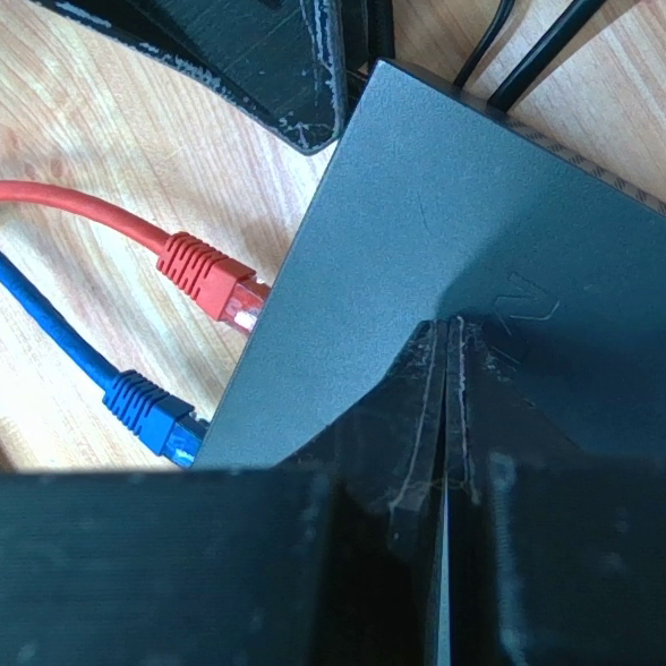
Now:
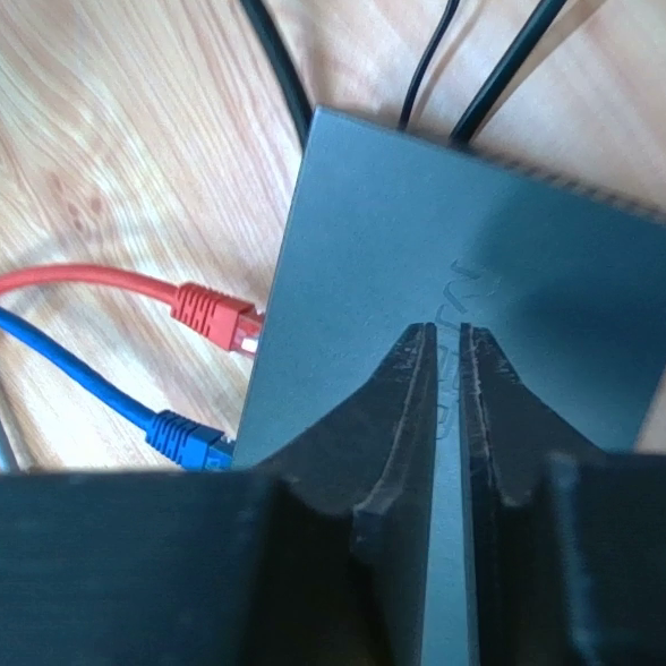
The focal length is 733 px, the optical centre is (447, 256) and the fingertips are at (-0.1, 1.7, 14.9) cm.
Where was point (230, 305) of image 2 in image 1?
[228, 268]
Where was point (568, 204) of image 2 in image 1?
[620, 207]
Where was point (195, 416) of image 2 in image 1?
[160, 381]
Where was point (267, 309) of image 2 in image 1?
[274, 285]
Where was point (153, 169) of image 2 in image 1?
[124, 132]
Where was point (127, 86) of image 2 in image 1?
[100, 36]
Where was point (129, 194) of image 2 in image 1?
[95, 158]
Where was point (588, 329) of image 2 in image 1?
[632, 357]
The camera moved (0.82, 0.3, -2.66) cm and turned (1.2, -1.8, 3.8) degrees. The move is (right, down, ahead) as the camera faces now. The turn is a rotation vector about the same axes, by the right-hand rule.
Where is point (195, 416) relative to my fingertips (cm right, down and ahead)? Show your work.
Same point in image 1: (160, 381)
Lens distortion: small
Without the rotation = (160, 381) rotated by (-1.2, 1.8, -3.8) degrees = (194, 413)
Disparity in y = 413 - 416 = -3 px, too small to triangulate
Estimated depth ~ 25.0 cm
Right of the camera = (x - centre x) * depth / focal length = (195 - 447) * 25.0 / 733 = -8.6 cm
Down from the camera = (y - centre y) * depth / focal length = (416 - 256) * 25.0 / 733 = 5.5 cm
From the fingertips = (right, down, depth) - fingertips = (-8.6, 5.5, 25.0) - (-0.1, 1.7, 14.9) = (-8.5, 3.8, 10.1) cm
Between the fingers? no
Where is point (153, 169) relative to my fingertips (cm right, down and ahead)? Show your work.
Same point in image 1: (124, 132)
Lens distortion: small
Without the rotation = (124, 132) rotated by (-1.2, 1.8, -3.8) degrees = (145, 170)
Disparity in x = 145 - 153 = -8 px, too small to triangulate
Estimated depth ~ 23.9 cm
Right of the camera = (x - centre x) * depth / focal length = (153 - 447) * 23.9 / 733 = -9.6 cm
Down from the camera = (y - centre y) * depth / focal length = (169 - 256) * 23.9 / 733 = -2.8 cm
From the fingertips = (right, down, depth) - fingertips = (-9.6, -2.8, 23.9) - (-0.1, 1.7, 14.9) = (-9.5, -4.5, 9.0) cm
Between the fingers? no
